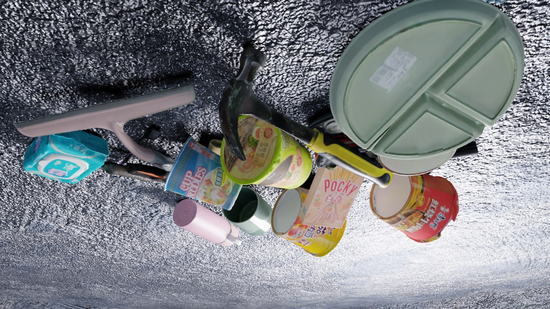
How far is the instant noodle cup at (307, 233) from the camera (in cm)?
82.7
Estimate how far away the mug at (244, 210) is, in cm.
85.6
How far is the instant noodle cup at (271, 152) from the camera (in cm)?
61.7
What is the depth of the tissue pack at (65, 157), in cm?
64.1
